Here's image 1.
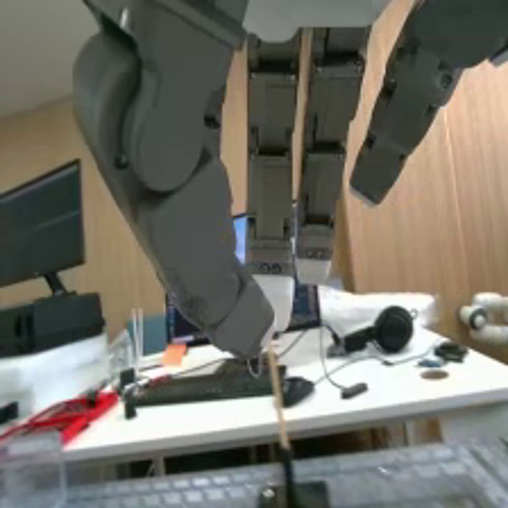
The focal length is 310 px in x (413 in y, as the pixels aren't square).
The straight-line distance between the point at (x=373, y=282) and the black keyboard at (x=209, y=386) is 1.79 m.
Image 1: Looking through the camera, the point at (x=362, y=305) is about 1.02 m away.
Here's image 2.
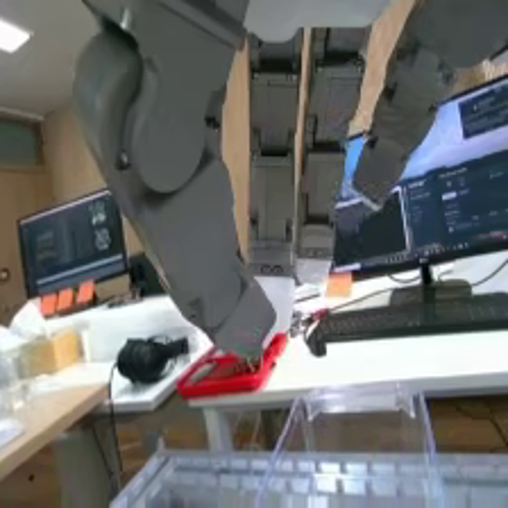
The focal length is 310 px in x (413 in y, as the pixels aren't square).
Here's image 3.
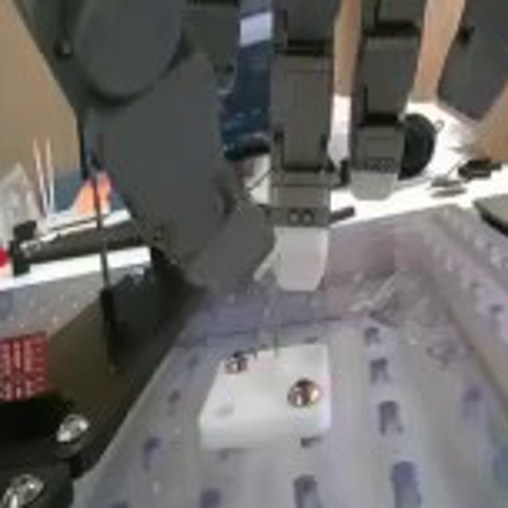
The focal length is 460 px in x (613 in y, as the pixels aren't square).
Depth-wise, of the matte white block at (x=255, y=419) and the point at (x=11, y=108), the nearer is the matte white block at (x=255, y=419).
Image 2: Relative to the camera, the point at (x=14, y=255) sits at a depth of 3.61 m.
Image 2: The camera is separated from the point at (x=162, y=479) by 0.33 m.
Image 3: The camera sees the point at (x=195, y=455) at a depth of 0.14 m.
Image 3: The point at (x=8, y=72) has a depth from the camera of 2.79 m.
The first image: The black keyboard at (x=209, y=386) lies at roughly 0.86 m from the camera.
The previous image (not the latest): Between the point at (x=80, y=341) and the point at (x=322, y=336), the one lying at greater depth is the point at (x=80, y=341).
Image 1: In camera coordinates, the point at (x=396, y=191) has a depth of 2.40 m.
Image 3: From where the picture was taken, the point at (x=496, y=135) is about 2.27 m away.
